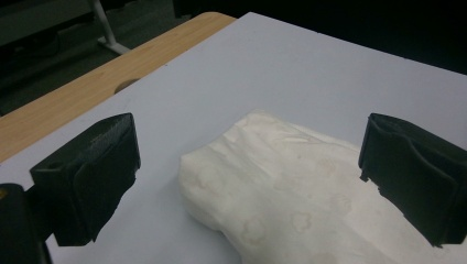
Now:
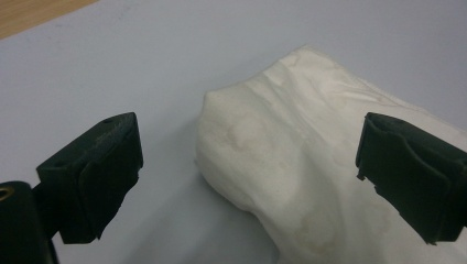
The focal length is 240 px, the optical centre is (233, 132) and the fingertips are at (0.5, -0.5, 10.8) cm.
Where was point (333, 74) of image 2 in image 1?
[275, 126]
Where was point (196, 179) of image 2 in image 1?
[183, 215]
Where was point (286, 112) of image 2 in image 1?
[237, 160]
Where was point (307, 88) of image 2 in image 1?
[256, 140]
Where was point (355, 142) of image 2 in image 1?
[290, 172]
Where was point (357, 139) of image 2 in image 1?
[292, 170]
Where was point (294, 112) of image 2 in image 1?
[244, 159]
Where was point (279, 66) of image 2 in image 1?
[234, 128]
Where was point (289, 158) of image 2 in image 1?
[235, 189]
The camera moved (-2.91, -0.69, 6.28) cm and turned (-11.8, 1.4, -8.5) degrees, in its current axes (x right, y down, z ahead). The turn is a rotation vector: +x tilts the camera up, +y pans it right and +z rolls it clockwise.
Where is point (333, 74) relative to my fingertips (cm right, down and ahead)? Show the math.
Match in image 1: (275, 126)
Lens distortion: small
Corrected for the turn = (275, 126) rotated by (11.8, -1.4, 8.5) degrees = (274, 82)
Disparity in x = 274 − 333 = -59 px
Pixels from centre = 274 − 233 = 41 px
Depth = (focal length × move right − pixels from centre × move ahead) / disparity = (240 × (-2.91) − 41 × 6.28) / (-59) = (-698.4 − 257.48) / (-59) = -955.88 / (-59) = 16.2 cm
Right of the camera = (x − centre x) × depth / focal length = (333 − 233) × 16.2 / 240 = 6.8 cm
Down from the camera = (y − centre y) × depth / focal length = (74 − 132) × 16.2 / 240 = -3.9 cm
Offset = (right, down, depth) − fingertips = (6.8, -3.9, 16.2) − (0.5, -0.5, 10.8) = (6.3, -3.4, 5.4) cm
Would the fingertips close on that exact spot? no
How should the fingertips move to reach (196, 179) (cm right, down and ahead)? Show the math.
Match in image 1: (183, 215)
Lens distortion: small
Corrected for the turn = (183, 215) rotated by (11.8, -1.4, 8.5) degrees = (171, 155)
Disparity in x = 171 − 196 = -25 px
Pixels from centre = 171 − 233 = -62 px
Depth = (focal length × move right − pixels from centre × move ahead) / disparity = (240 × (-2.91) − (-62) × 6.28) / (-25) = (-698.4 − (-389.36)) / (-25) = -309.04 / (-25) = 12.4 cm
Right of the camera = (x − centre x) × depth / focal length = (196 − 233) × 12.4 / 240 = -1.9 cm
Down from the camera = (y − centre y) × depth / focal length = (179 − 132) × 12.4 / 240 = 2.4 cm
Offset = (right, down, depth) − fingertips = (-1.9, 2.4, 12.4) − (0.5, -0.5, 10.8) = (-2.4, 2.9, 1.6) cm
Would the fingertips close on that exact spot? no
